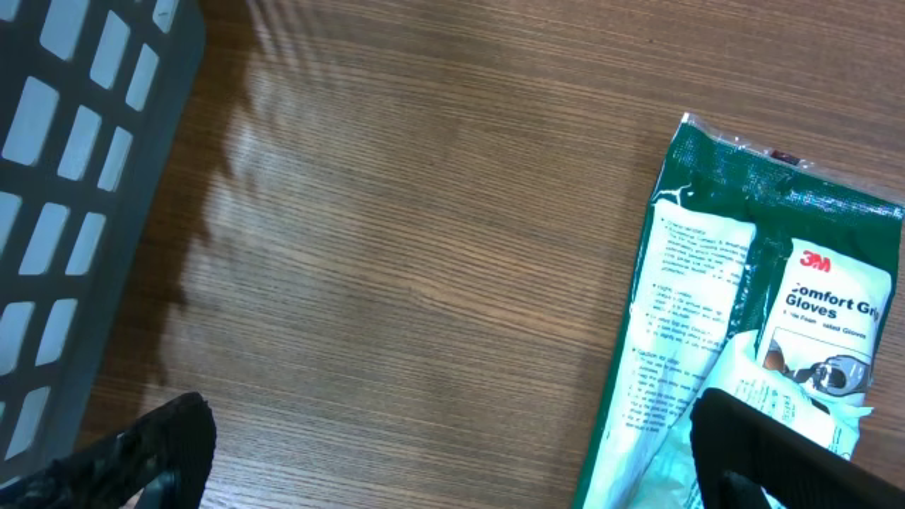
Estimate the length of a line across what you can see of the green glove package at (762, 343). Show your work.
Physical span ≈ 12.9 cm
Opposite edges: (626, 309), (872, 371)
Apparent span = sqrt((872 - 626)^2 + (371 - 309)^2) = 254 px
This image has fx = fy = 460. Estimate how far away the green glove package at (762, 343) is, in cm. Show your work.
Depth = focal length * physical span / apparent span = 460 * 12.9 / 254 = 23.4 cm
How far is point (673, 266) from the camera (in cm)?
23.0
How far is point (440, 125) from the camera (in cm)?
24.7
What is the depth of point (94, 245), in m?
0.19
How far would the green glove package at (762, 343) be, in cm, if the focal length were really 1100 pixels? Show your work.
Depth = focal length * physical span / apparent span = 1100 * 12.9 / 254 = 55.9 cm
